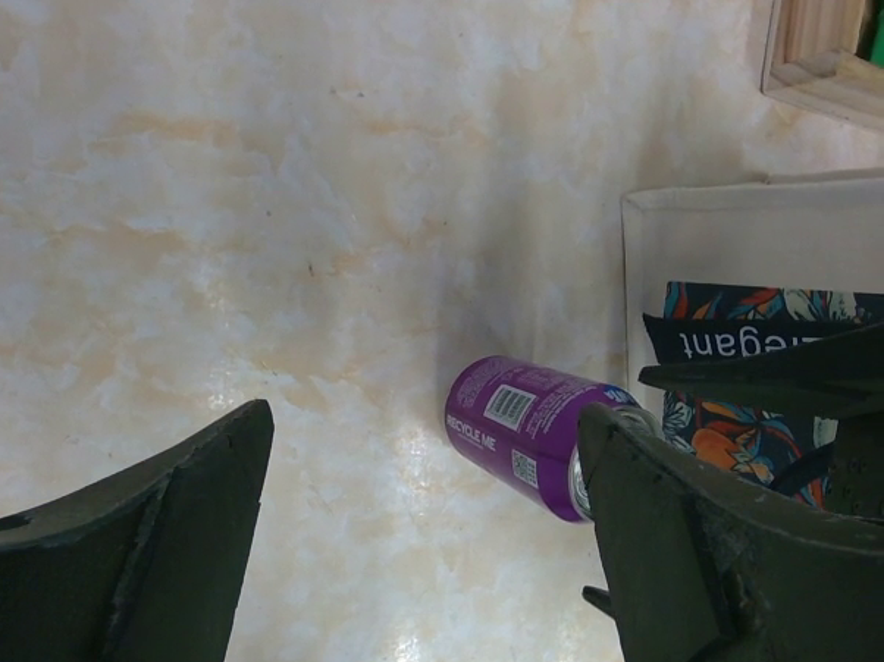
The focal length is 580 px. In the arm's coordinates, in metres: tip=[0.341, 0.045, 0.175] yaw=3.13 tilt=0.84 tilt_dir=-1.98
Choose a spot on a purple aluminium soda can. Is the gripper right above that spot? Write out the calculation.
Purple aluminium soda can: pixel (513, 410)
Going straight down, the gripper lands at: (304, 350)
Error right in the image: about 0.085 m
Error up in the image: about -0.025 m
Image right, in the arm's axes = (cos(yaw), sin(yaw)) = (cos(3.13), sin(3.13)) = (-1.000, 0.012)
Image up, in the arm's axes = (-sin(yaw), cos(yaw)) = (-0.012, -1.000)
Move = error right * image right + error up * image up = 0.085 * (-1.000, 0.012) + (-0.025) * (-0.012, -1.000) = (-0.085, 0.026) m
Target = tip + move = (0.341, 0.045) + (-0.085, 0.026) = (0.256, 0.071) m
Length of the move = sqrt((-0.085)^2 + 0.026^2) = 0.089 m
Lined up (within 0.02 m)? 0.089 >= 0.02, so no
